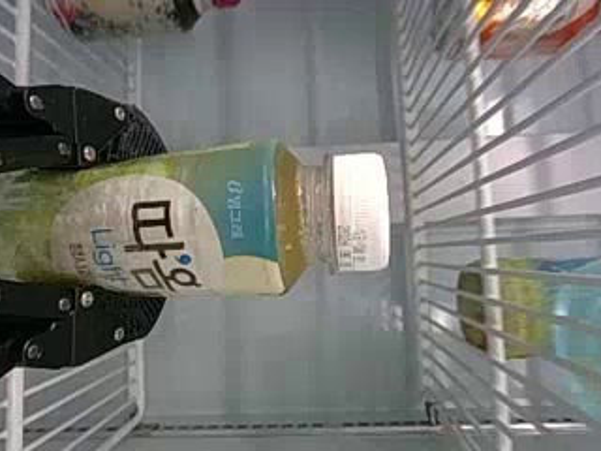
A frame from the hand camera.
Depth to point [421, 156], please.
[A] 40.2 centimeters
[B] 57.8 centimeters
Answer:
[A]
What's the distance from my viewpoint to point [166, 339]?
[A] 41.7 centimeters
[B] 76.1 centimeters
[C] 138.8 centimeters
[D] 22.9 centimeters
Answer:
[A]
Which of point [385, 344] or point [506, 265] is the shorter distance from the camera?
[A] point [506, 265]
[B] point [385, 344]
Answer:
[A]
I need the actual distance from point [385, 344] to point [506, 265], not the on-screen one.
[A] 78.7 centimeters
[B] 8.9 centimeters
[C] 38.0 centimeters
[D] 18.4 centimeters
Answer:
[D]
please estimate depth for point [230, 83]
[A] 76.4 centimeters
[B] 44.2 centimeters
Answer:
[B]
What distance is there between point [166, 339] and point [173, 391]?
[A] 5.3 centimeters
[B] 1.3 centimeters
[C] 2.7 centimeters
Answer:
[A]
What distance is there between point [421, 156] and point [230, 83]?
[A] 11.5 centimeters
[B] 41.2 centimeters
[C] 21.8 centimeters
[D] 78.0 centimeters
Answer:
[C]
